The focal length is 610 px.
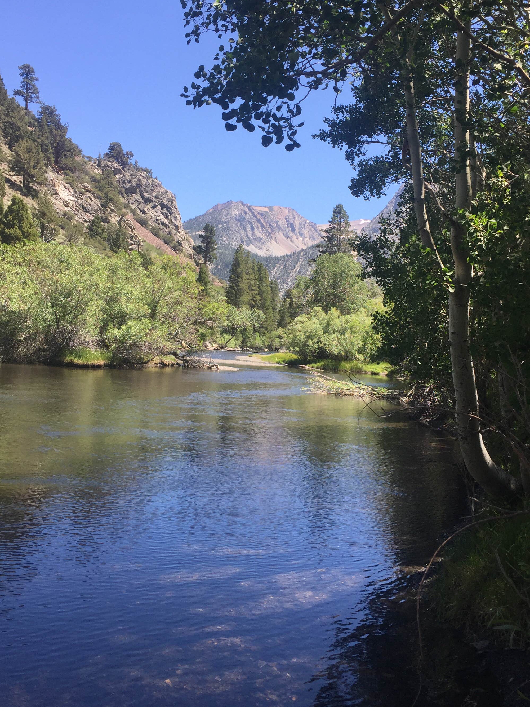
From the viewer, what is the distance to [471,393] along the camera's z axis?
867 centimetres

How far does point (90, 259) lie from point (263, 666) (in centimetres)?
5208

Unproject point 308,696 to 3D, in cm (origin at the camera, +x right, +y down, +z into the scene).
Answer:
(48, 371, 667)

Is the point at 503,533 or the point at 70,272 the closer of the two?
the point at 503,533

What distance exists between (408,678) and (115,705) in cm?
324

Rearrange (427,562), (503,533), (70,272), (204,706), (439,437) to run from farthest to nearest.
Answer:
(70,272) → (439,437) → (427,562) → (503,533) → (204,706)

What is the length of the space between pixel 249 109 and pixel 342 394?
34488 mm

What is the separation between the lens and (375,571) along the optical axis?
1054 cm

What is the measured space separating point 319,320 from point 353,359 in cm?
899

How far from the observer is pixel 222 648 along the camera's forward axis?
7.71 metres

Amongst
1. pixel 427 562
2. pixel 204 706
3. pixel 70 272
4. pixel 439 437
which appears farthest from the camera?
pixel 70 272

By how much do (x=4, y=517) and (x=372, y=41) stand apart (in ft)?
36.4

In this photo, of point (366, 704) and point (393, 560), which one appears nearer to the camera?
point (366, 704)

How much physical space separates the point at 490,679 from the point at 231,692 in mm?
2800

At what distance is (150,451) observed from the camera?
19825mm

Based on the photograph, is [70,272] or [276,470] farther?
[70,272]

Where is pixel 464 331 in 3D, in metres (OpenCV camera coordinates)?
(2.80, -0.31, 8.52)

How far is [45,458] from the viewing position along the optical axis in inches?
697

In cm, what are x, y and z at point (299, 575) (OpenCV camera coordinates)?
(58, 376, 1037)

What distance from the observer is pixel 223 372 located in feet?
187

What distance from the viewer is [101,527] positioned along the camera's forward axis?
487 inches

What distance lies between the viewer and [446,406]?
43.2 feet

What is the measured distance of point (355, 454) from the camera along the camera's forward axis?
2099 cm
